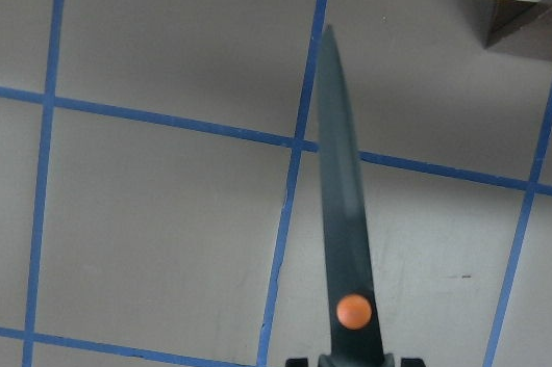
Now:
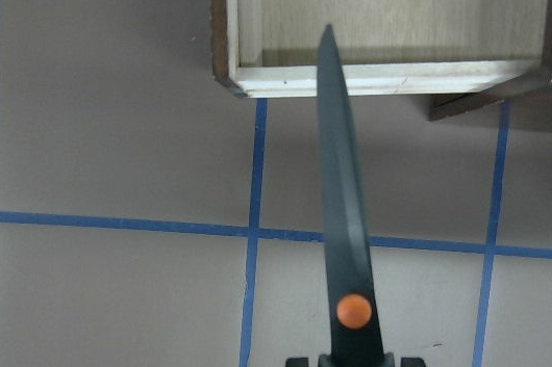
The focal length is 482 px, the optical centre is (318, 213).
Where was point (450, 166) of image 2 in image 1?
[501, 98]
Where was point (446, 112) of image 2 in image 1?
[502, 34]
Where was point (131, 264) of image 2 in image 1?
[178, 162]
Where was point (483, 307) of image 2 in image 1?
[517, 245]
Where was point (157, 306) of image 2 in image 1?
[199, 206]
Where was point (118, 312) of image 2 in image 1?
[161, 207]
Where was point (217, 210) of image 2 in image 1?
[264, 118]
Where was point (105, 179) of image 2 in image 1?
[161, 75]
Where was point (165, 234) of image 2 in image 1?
[212, 136]
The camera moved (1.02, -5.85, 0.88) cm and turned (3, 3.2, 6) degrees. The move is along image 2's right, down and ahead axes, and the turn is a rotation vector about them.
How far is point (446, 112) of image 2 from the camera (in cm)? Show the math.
Match in image 1: (502, 34)
Lens distortion: small
Without the rotation = (502, 34) rotated by (-3, -3.2, -6) degrees = (451, 49)
Disparity in y = 49 - 112 = -63 px
Pixels from centre = 49 - 213 = -164 px
Depth = (focal length * move down - pixels from centre * move ahead) / disparity = (482 * (-5.85) - (-164) * 0.88) / (-63) = (-2819.7 - (-144.32)) / (-63) = -2675.38 / (-63) = 42.5 cm
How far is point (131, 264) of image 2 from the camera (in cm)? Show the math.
Match in image 1: (178, 162)
Lens distortion: small
Without the rotation = (178, 162) rotated by (-3, -3.2, -6) degrees = (146, 203)
Disparity in y = 203 - 264 = -61 px
Pixels from centre = 203 - 213 = -10 px
Depth = (focal length * move down - pixels from centre * move ahead) / disparity = (482 * (-5.85) - (-10) * 0.88) / (-61) = (-2819.7 - (-8.8)) / (-61) = -2810.9 / (-61) = 46.1 cm
